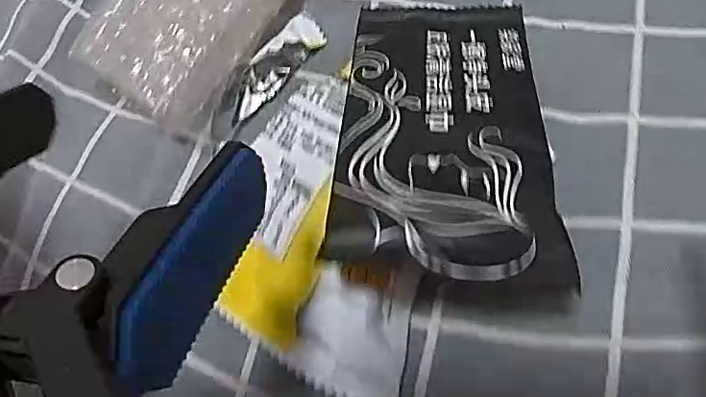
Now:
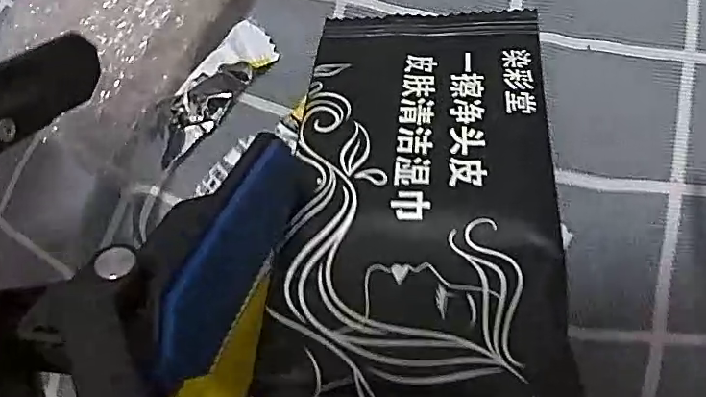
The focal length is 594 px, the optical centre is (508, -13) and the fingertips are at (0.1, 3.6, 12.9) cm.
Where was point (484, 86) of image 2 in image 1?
[486, 51]
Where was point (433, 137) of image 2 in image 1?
[451, 81]
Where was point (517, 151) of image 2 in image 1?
[513, 91]
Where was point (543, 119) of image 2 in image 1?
[530, 75]
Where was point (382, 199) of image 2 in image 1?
[418, 118]
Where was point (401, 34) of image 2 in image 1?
[422, 18]
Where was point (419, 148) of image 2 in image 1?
[442, 87]
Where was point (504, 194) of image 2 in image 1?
[506, 116]
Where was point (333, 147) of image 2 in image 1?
[378, 86]
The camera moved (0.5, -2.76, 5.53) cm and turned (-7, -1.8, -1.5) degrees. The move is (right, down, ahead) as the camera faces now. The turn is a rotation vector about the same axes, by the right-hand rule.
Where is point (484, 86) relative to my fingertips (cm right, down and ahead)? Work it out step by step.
Match in image 1: (486, 51)
Lens distortion: small
With the camera's turn undone = (486, 51) rotated by (7, 1.8, 1.5) degrees = (504, -22)
Disparity in y = -22 - 86 = -108 px
Pixels from centre = -22 - (-13) = -9 px
Depth = (focal length × move down - pixels from centre × move ahead) / disparity = (594 × (-2.76) - (-9) × 5.53) / (-108) = (-1639.44 - (-49.77)) / (-108) = -1589.67 / (-108) = 14.7 cm
Right of the camera = (x - centre x) × depth / focal length = (484 - 508) × 14.7 / 594 = -0.6 cm
Down from the camera = (y - centre y) × depth / focal length = (86 - (-13)) × 14.7 / 594 = 2.4 cm
From the fingertips = (right, down, depth) - fingertips = (-0.6, 2.4, 14.7) - (0.1, 3.6, 12.9) = (-0.7, -1.2, 1.8) cm
Between the fingers? no
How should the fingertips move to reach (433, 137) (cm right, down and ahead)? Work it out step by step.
Match in image 1: (451, 81)
Lens distortion: small
With the camera's turn undone = (451, 81) rotated by (7, 1.8, 1.5) degrees = (469, 6)
Disparity in y = 6 - 137 = -131 px
Pixels from centre = 6 - (-13) = 19 px
Depth = (focal length × move down - pixels from centre × move ahead) / disparity = (594 × (-2.76) - 19 × 5.53) / (-131) = (-1639.44 - 105.07) / (-131) = -1744.51 / (-131) = 13.3 cm
Right of the camera = (x - centre x) × depth / focal length = (433 - 508) × 13.3 / 594 = -1.7 cm
Down from the camera = (y - centre y) × depth / focal length = (137 - (-13)) × 13.3 / 594 = 3.4 cm
From the fingertips = (right, down, depth) - fingertips = (-1.7, 3.4, 13.3) - (0.1, 3.6, 12.9) = (-1.8, -0.2, 0.4) cm
Between the fingers? yes
